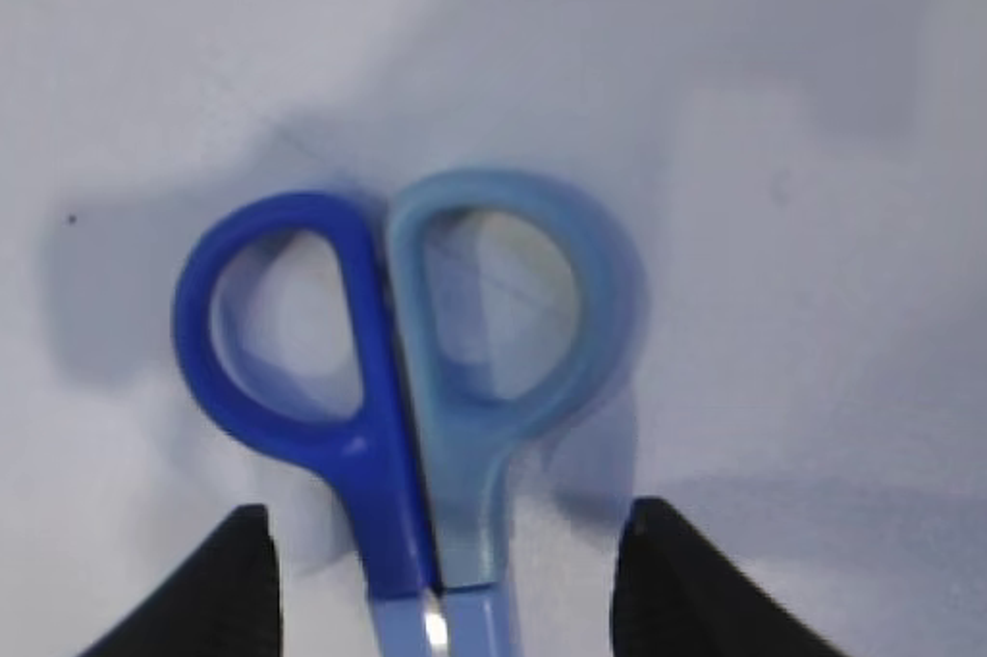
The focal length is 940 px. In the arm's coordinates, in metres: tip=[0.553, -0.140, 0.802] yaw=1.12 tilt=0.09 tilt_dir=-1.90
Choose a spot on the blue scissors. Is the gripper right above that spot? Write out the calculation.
Blue scissors: pixel (409, 463)
Spot straight below the gripper: (443, 520)
Offset right in the picture ≈ -0.004 m
Offset up in the picture ≈ 0.008 m
Picture right, in the arm's axes = (cos(yaw), sin(yaw)) = (cos(1.12), sin(1.12)) = (0.436, 0.900)
Picture up, in the arm's axes = (-sin(yaw), cos(yaw)) = (-0.900, 0.436)
Move = offset right * picture right + offset up * picture up = -0.004 * (0.436, 0.900) + 0.008 * (-0.900, 0.436) = (-0.009, 0.000) m
New position = tip + move = (0.553, -0.140) + (-0.009, 0.000) = (0.544, -0.140) m
Distance to move = sqrt((-0.009)^2 + 0.000^2) = 0.009 m
Lined up (within 0.02 m)? 0.009 < 0.02, so yes
